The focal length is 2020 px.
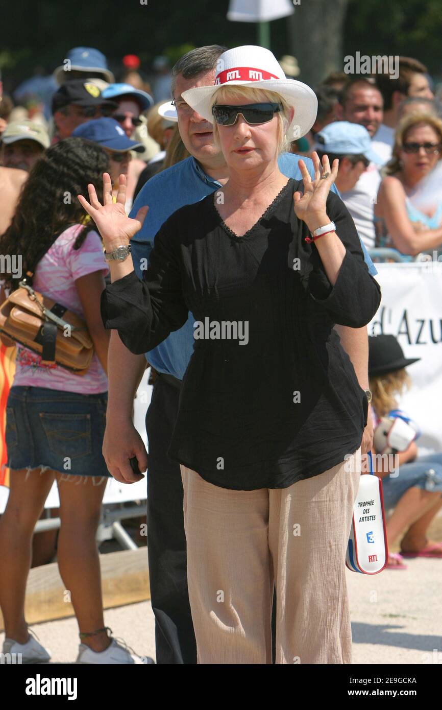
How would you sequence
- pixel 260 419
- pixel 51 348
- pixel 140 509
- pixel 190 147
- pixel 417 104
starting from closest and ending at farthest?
pixel 260 419 < pixel 190 147 < pixel 51 348 < pixel 140 509 < pixel 417 104

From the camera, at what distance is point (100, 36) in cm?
6662

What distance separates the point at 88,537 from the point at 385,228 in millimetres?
5603

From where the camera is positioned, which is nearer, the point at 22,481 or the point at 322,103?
the point at 22,481

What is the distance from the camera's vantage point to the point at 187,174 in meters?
6.55

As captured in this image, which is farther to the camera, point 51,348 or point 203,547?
point 51,348

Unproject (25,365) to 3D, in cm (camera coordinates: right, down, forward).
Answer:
(-80, 4, 824)

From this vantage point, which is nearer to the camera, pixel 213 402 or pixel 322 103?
pixel 213 402

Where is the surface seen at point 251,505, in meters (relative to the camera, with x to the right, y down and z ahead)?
(0.08, 0.41, 5.48)

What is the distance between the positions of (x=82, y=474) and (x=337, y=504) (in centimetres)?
274

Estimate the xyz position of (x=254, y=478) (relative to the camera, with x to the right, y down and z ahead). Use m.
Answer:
(0.09, 0.33, 5.36)

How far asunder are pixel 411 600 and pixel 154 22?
189 feet

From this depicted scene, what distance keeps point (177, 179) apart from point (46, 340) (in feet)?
5.01

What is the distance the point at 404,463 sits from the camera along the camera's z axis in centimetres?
1145

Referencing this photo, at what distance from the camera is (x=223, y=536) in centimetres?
550

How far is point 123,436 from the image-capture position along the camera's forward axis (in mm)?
6500

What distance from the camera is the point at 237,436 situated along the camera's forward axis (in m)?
5.39

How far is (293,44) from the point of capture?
43125mm

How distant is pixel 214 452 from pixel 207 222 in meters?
0.64

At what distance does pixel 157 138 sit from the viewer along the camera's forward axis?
45.9 feet

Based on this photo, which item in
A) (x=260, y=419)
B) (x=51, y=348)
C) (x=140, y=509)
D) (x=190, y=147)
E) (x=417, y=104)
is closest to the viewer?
(x=260, y=419)

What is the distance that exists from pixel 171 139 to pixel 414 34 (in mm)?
53928

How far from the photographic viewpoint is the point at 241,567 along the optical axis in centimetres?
551
